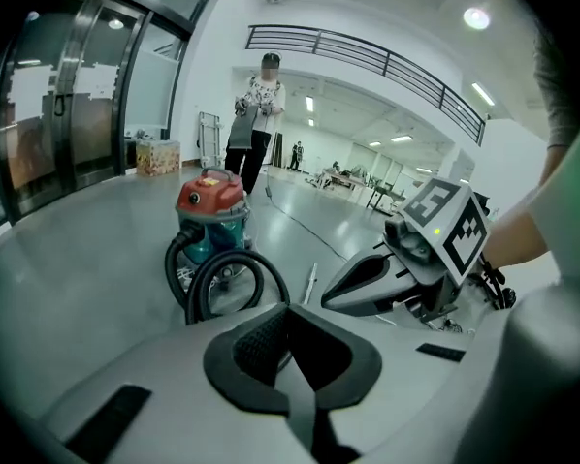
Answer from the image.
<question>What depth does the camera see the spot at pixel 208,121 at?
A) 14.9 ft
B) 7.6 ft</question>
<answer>B)</answer>
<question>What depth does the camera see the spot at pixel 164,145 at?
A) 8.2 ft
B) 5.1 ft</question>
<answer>B)</answer>
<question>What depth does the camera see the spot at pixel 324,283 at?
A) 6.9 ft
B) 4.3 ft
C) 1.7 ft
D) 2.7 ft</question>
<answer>D)</answer>
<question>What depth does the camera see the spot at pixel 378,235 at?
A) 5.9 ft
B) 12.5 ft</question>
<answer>A)</answer>
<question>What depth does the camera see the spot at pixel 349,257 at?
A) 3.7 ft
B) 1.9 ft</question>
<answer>A)</answer>
